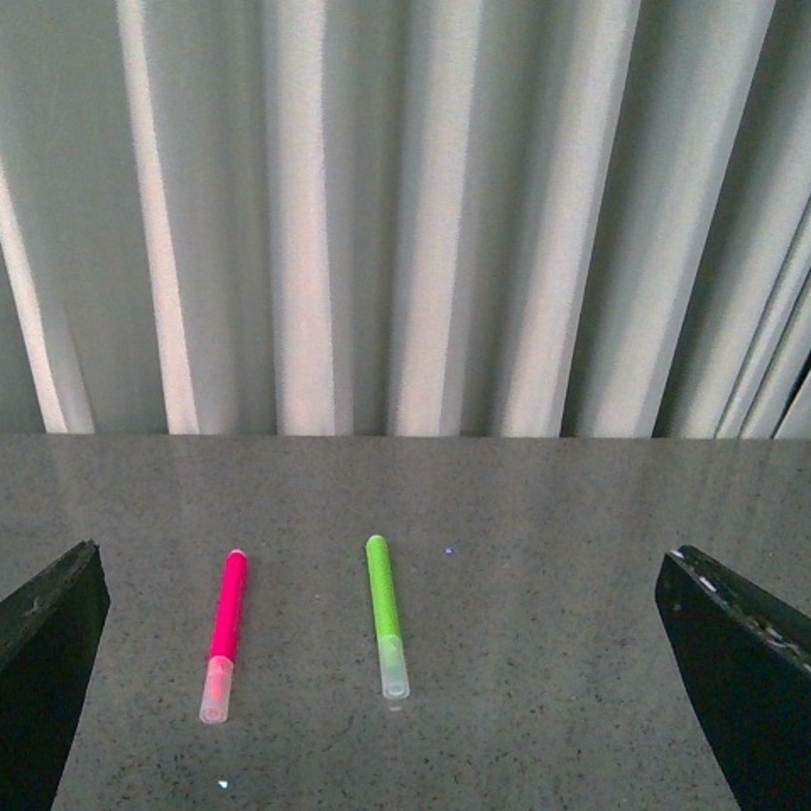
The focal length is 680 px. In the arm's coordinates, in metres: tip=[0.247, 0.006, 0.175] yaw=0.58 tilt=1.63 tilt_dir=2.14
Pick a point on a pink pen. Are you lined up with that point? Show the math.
Pink pen: at (225, 634)
Going straight down, the gripper lands: below the image
Error right in the image ≈ -0.070 m
Error up in the image ≈ 0.236 m
Image right, in the arm's axes = (cos(yaw), sin(yaw)) = (cos(0.58), sin(0.58)) = (0.836, 0.548)
Image up, in the arm's axes = (-sin(yaw), cos(yaw)) = (-0.548, 0.836)
Move = error right × image right + error up × image up = -0.070 × (0.836, 0.548) + 0.236 × (-0.548, 0.836) = (-0.188, 0.159) m
Goal = tip + move = (0.247, 0.006) + (-0.188, 0.159) = (0.059, 0.165) m
Length of the move = √((-0.188)² + 0.159²) = 0.246 m
Lined up (within 0.02 m)? 0.246 ≥ 0.02, so no
